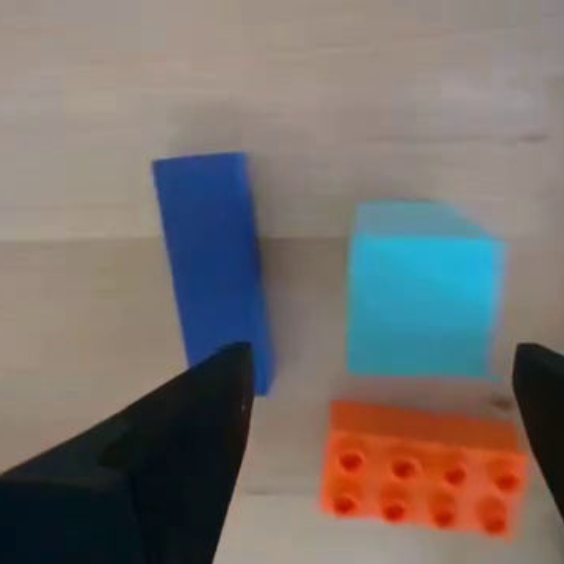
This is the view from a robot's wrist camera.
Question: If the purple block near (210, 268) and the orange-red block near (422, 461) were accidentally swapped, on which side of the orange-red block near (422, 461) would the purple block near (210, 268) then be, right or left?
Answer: Right

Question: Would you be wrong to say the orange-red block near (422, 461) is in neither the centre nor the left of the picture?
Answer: No

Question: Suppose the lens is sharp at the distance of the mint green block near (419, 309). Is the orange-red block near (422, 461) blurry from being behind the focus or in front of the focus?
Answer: Behind the focus

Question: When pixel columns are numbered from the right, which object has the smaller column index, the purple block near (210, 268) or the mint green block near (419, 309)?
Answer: The mint green block

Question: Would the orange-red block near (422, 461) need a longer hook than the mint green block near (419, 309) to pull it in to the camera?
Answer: Yes

